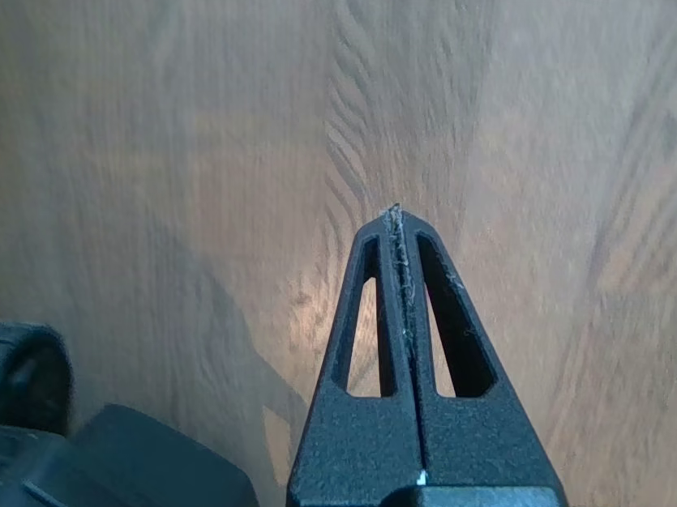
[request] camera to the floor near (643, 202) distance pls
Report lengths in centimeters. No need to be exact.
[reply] The depth of the floor near (643, 202) is 44 cm.
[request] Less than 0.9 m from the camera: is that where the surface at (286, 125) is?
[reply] yes
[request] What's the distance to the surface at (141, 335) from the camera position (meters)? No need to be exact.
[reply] Seen from the camera, the surface at (141, 335) lies at a depth of 0.53 m.
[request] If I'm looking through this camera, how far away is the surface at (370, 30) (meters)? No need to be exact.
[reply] The distance from the camera to the surface at (370, 30) is 0.41 m.
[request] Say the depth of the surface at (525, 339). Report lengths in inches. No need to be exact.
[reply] In this image, the depth of the surface at (525, 339) is roughly 20 in.
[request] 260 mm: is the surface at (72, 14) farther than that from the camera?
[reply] yes
